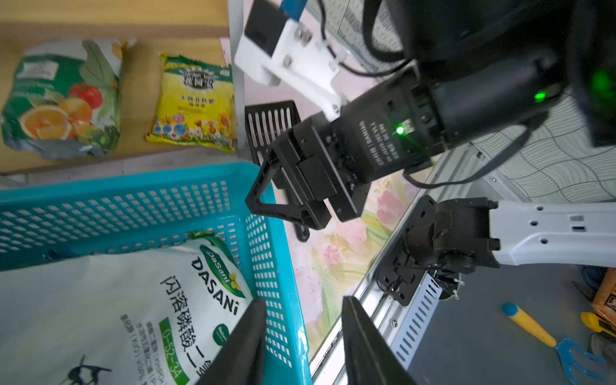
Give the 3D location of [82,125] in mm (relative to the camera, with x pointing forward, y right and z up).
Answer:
(243, -250, 66)

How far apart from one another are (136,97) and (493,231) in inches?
19.71

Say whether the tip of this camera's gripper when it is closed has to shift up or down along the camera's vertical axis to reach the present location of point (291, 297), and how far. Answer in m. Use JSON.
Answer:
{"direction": "down", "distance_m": 0.061}

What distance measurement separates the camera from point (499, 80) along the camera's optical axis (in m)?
0.098

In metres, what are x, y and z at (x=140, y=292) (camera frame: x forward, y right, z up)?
(0.175, -0.133, -0.080)

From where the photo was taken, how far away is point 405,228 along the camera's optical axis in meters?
0.405

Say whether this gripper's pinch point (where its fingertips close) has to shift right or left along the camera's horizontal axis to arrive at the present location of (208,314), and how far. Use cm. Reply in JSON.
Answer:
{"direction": "left", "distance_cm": 8.7}

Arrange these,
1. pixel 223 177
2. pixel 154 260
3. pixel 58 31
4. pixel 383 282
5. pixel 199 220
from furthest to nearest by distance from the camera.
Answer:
1. pixel 383 282
2. pixel 199 220
3. pixel 223 177
4. pixel 154 260
5. pixel 58 31

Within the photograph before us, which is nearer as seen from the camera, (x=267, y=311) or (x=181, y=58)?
(x=267, y=311)

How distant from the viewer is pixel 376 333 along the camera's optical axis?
0.071m

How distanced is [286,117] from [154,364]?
1.112 feet

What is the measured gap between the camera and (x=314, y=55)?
0.477ft

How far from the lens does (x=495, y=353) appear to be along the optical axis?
1.233 feet

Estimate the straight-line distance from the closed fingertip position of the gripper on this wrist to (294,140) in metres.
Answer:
0.094

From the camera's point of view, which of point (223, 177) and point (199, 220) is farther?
point (199, 220)

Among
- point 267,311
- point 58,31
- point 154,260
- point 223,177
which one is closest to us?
point 58,31

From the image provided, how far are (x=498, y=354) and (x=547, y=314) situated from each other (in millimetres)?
157

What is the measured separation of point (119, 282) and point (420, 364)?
0.417m

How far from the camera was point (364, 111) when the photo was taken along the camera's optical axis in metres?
0.134

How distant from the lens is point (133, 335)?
15.8 centimetres

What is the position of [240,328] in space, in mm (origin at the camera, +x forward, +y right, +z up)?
(74, -22, -46)

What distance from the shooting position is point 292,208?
0.622 ft

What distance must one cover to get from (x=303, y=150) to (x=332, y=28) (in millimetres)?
555

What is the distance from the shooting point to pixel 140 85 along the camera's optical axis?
327mm

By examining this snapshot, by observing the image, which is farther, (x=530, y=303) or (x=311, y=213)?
(x=530, y=303)

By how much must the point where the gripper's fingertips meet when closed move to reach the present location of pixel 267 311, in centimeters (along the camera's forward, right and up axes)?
(18.0, -4.7, -9.7)

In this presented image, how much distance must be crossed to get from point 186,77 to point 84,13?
181 millimetres
